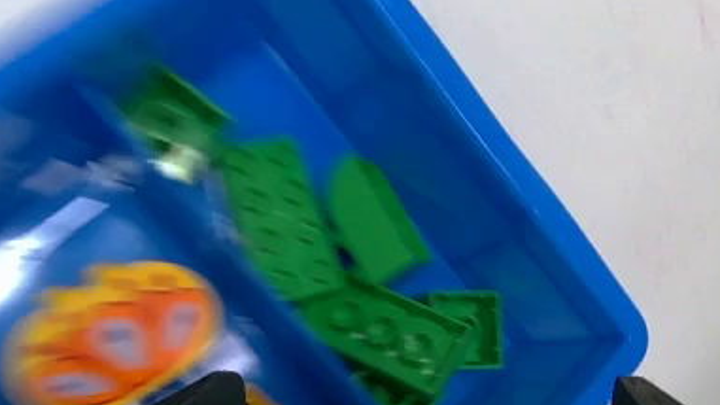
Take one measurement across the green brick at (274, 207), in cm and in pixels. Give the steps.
Actual size ≈ 6.3 cm
Edges: (250, 143), (308, 297)
Size in the image = √((308 − 250)² + (297 − 143)²) = 165 px
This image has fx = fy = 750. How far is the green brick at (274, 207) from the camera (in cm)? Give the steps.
Distance = focal length × actual size / size in the image = 750 × 6.3 / 165 = 28.6 cm
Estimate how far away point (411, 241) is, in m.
0.283
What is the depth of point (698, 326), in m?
0.395
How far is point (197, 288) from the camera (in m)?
0.248
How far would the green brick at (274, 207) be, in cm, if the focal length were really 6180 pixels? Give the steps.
Distance = focal length × actual size / size in the image = 6180 × 6.3 / 165 = 236.0 cm
